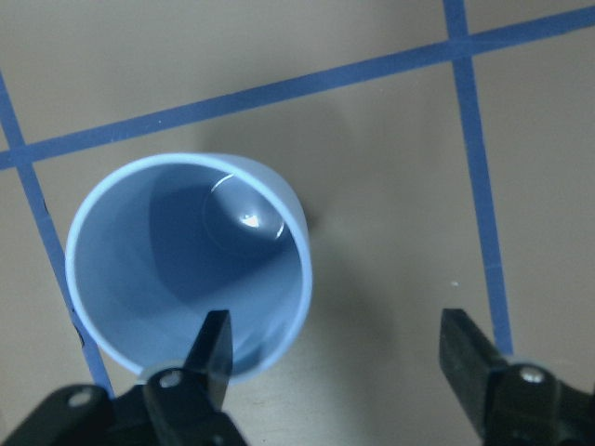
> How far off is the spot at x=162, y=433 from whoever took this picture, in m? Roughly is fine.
0.08 meters.
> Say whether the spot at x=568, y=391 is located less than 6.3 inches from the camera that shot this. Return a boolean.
True
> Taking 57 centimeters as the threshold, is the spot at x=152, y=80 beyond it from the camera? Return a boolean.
False
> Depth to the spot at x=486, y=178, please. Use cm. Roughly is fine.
23 centimeters.
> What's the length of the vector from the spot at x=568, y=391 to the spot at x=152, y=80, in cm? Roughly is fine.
22 centimeters.
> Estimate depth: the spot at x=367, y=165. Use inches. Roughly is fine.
9 inches.
